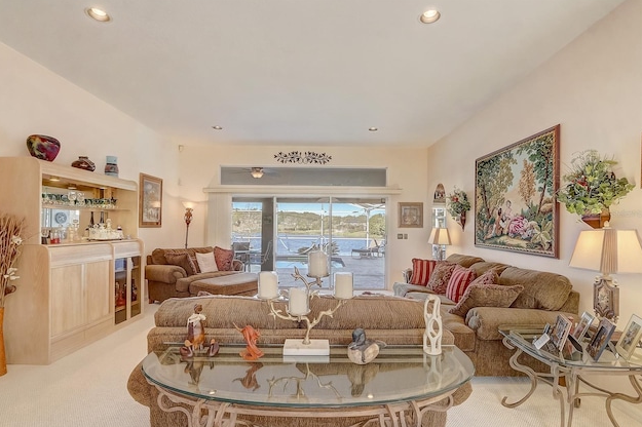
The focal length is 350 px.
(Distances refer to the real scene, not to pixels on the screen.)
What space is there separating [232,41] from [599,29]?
2889 mm

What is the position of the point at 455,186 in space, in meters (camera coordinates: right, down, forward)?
(2.13, -0.43, 5.47)

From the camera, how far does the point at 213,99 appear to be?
4.21 metres

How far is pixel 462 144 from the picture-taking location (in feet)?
17.0

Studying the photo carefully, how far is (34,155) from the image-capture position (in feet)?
10.6

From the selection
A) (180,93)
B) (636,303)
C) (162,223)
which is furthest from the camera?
(162,223)

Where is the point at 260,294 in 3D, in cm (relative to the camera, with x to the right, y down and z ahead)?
(-31, 41, 175)

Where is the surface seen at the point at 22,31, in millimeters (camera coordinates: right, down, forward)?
(-2459, -1501, 2829)

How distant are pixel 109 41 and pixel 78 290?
7.96 feet

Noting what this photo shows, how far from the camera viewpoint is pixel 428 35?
279cm

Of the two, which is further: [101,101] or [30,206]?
[101,101]

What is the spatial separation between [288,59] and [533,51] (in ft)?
7.21

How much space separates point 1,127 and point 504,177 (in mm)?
5076

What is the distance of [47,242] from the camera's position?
10.7ft

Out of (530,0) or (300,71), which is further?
(300,71)

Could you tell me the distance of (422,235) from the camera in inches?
268

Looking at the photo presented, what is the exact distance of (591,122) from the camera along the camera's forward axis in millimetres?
2746

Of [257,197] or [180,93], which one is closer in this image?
[180,93]

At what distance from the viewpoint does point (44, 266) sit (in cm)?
311

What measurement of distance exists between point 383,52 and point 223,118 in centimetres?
274

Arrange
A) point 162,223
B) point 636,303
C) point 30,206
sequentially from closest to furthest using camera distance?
point 636,303 → point 30,206 → point 162,223

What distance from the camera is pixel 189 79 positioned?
3.66 meters

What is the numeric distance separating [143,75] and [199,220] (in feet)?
11.8
